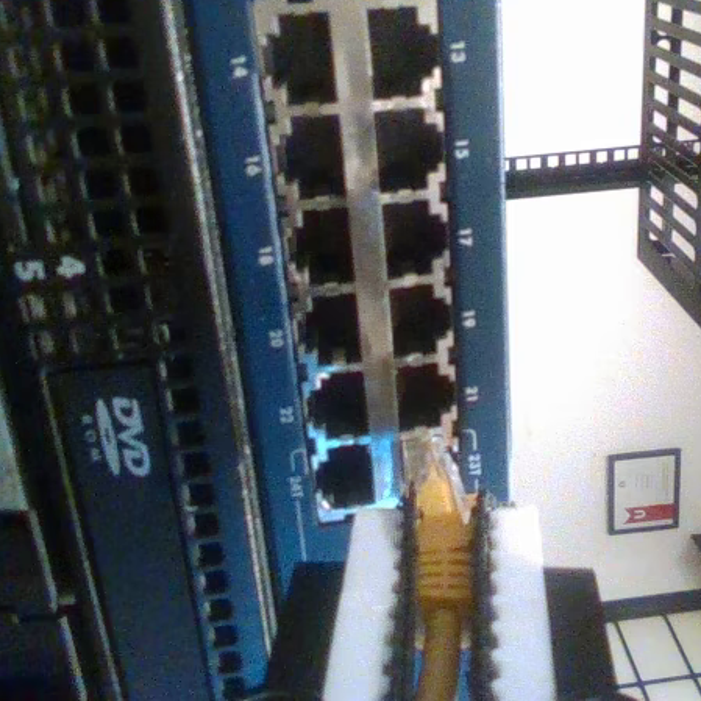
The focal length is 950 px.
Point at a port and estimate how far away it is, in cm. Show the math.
Pixel: (403, 44)
Opposite edges: (401, 9), (408, 96)
Span in the image = sqrt((408 - 401)^2 + (96 - 9)^2) = 87 px
Real span: about 1.2 cm
Depth = focal length * real span / span in the image = 950 * 1.2 / 87 = 13.1 cm
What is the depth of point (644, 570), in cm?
494.7
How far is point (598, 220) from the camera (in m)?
3.611
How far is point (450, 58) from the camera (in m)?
0.139
